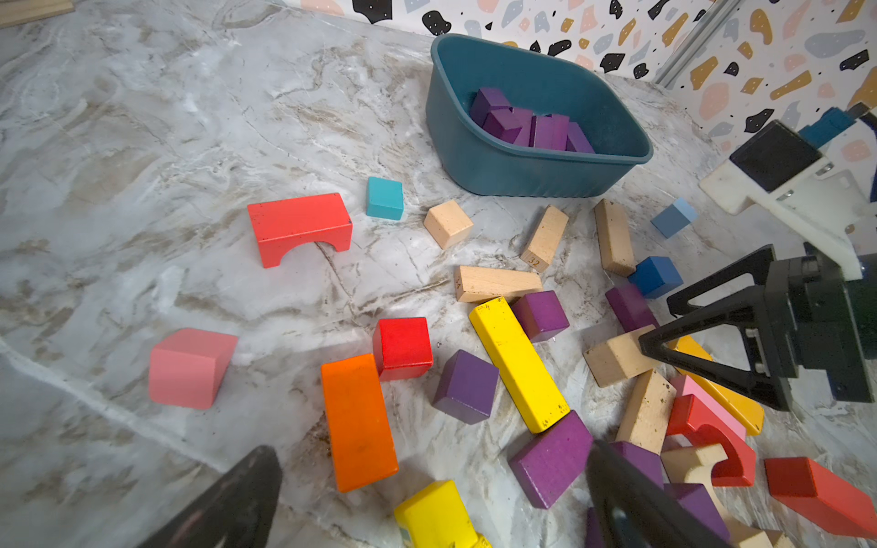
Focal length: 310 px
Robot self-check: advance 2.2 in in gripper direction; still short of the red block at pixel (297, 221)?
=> yes
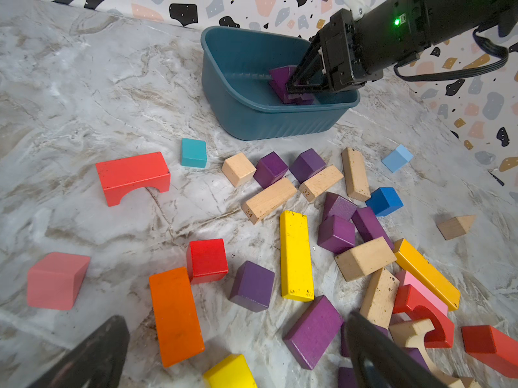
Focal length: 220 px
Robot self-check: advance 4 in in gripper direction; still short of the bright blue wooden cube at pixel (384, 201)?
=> yes
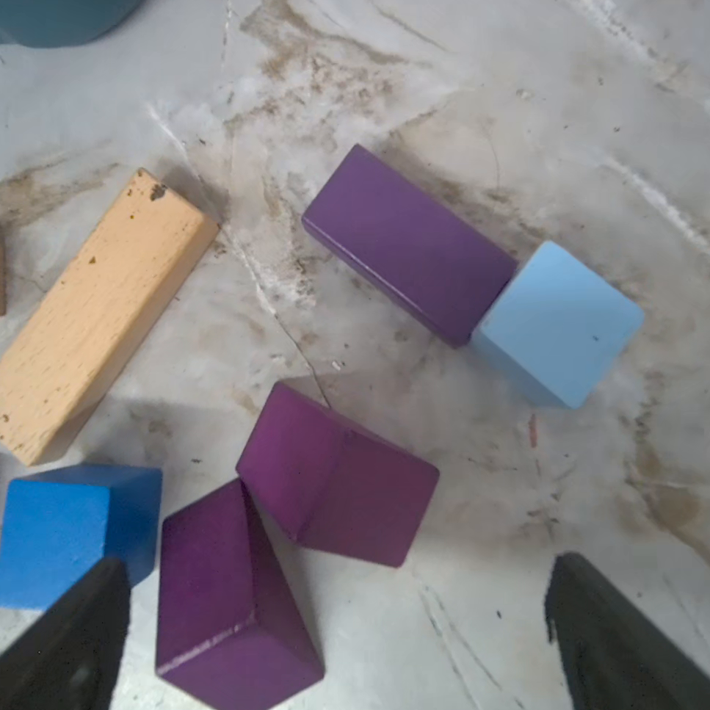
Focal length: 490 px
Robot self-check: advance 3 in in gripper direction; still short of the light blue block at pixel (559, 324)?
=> no
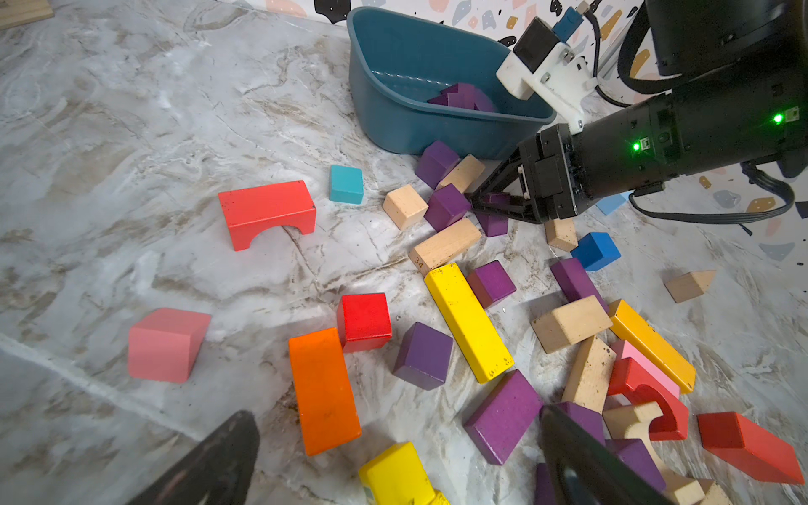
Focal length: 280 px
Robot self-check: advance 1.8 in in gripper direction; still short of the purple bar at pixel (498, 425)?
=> yes
